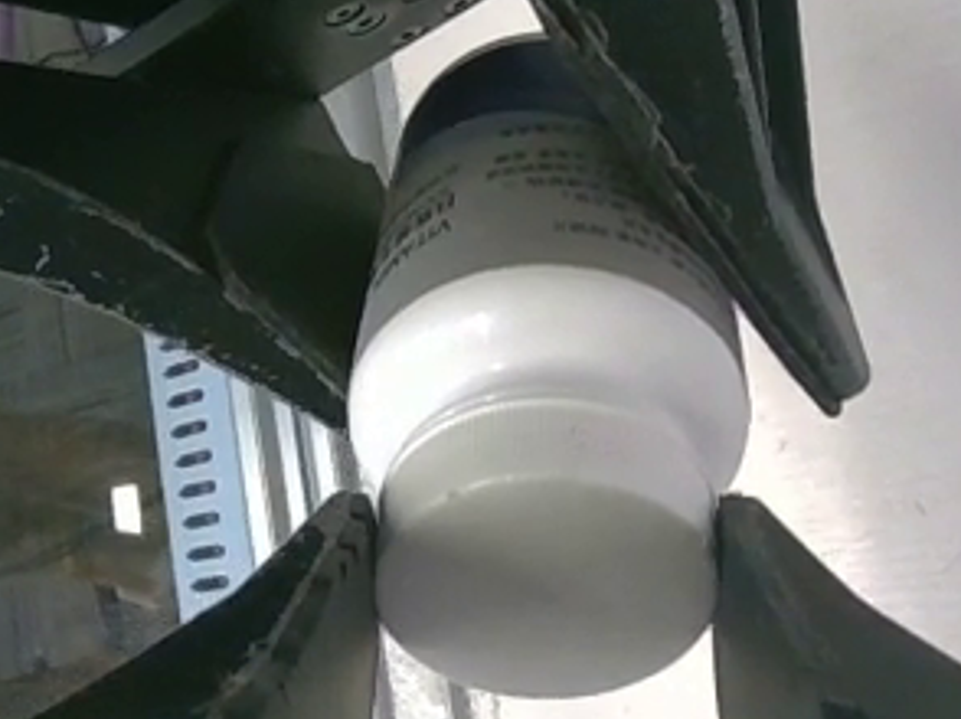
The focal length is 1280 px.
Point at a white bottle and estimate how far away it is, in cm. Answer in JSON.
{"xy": [547, 393], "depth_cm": 13.8}
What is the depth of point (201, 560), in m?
0.448
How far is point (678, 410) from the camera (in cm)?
14.5
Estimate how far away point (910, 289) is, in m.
0.328
